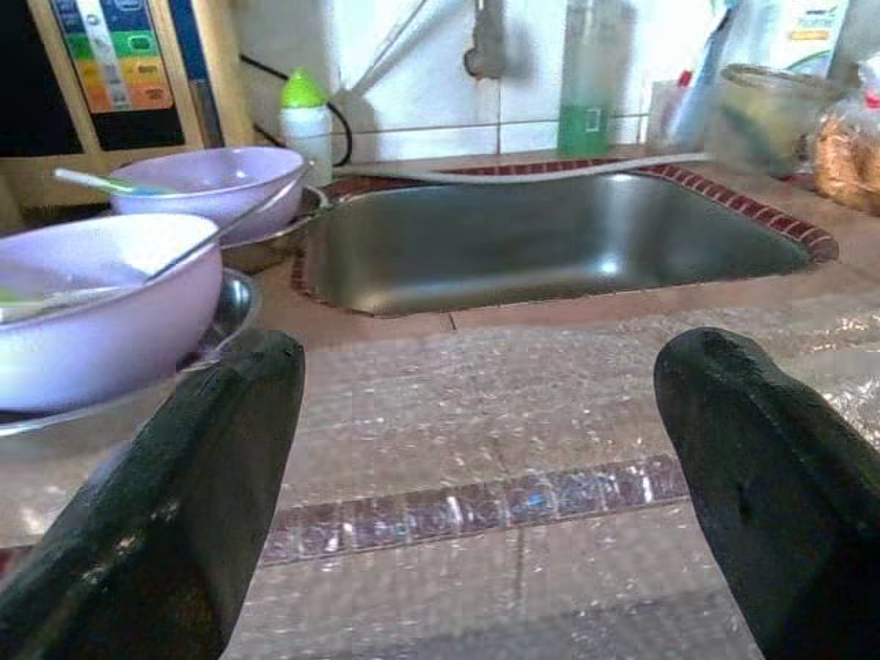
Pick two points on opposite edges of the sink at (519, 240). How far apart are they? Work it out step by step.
Actual size ≈ 41.9 cm
Endpoints: (302, 259), (795, 217)
Size in pixels = √((795 - 302)² + (259 - 217)²) = 495 px
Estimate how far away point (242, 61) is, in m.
0.60
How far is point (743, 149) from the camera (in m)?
0.59
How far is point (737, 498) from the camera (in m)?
0.07
